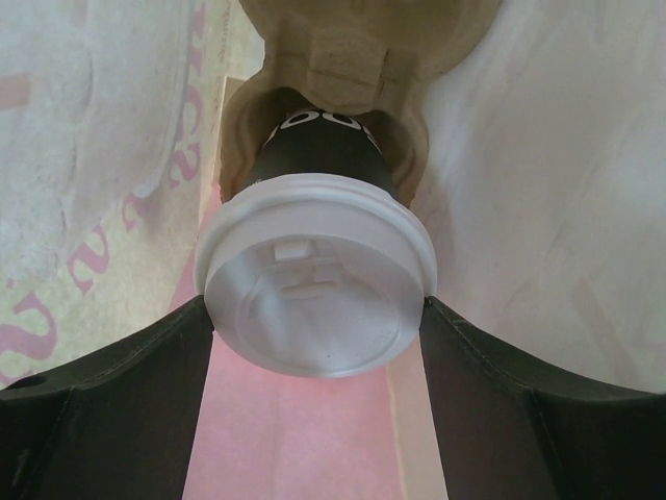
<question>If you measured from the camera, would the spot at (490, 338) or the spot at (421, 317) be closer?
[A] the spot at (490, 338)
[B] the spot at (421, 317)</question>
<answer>[A]</answer>
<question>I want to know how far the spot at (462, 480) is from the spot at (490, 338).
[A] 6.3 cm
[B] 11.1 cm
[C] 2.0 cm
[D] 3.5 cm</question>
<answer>[D]</answer>
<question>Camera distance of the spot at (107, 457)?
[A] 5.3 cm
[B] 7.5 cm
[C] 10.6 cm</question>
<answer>[B]</answer>
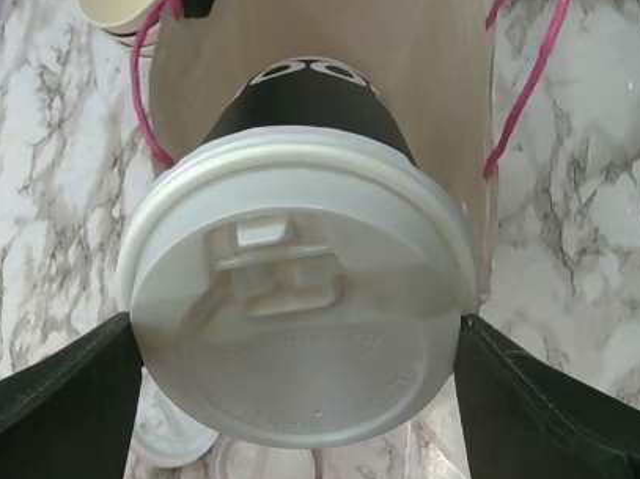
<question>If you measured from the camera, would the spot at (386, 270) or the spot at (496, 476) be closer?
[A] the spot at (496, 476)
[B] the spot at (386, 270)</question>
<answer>[A]</answer>
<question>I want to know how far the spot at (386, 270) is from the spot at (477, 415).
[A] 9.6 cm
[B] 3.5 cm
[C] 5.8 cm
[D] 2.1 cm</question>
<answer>[B]</answer>
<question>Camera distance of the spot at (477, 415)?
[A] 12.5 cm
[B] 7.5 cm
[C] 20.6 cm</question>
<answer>[A]</answer>
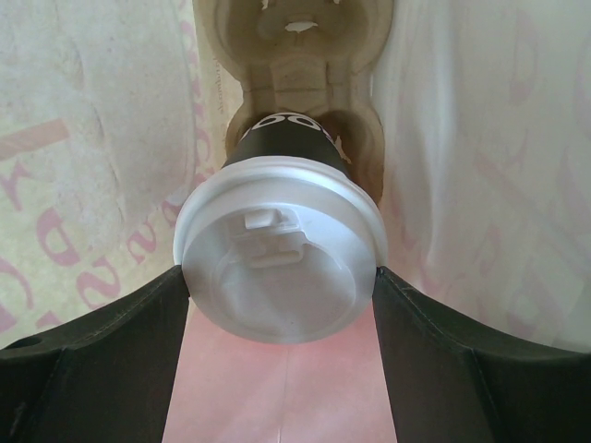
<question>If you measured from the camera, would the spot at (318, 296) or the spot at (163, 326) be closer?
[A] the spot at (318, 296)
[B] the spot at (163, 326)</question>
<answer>[B]</answer>
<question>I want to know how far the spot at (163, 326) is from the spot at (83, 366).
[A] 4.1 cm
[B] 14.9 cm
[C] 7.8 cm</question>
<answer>[A]</answer>
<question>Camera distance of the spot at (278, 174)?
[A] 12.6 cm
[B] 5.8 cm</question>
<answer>[A]</answer>
